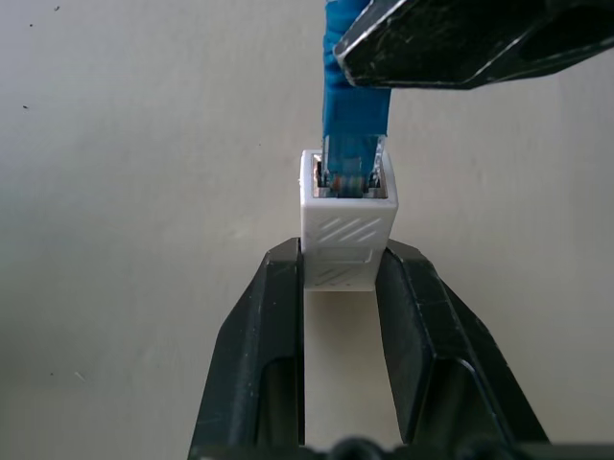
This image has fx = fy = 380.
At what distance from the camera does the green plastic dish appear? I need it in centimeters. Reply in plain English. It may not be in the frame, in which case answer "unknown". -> unknown
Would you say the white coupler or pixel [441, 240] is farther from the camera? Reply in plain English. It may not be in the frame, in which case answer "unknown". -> Farther: pixel [441, 240]
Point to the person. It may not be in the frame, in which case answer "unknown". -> unknown
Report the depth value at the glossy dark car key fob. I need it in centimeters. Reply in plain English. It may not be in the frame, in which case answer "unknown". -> unknown
